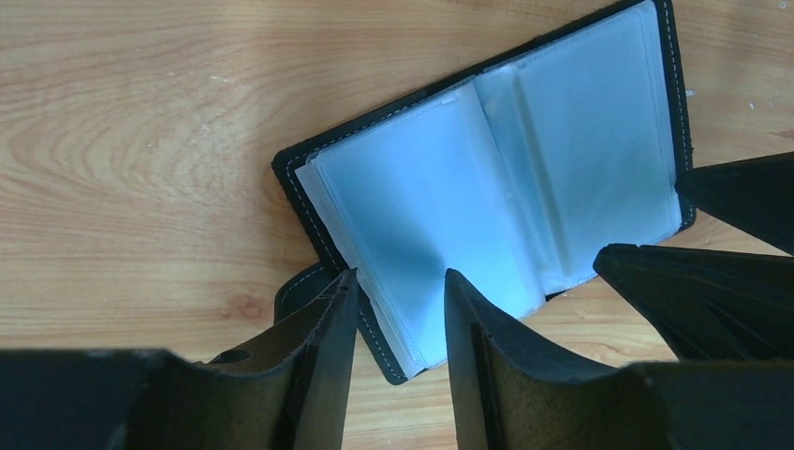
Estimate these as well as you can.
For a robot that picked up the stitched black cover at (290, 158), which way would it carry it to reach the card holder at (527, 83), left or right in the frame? right
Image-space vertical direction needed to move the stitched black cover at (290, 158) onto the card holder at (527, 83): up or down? up
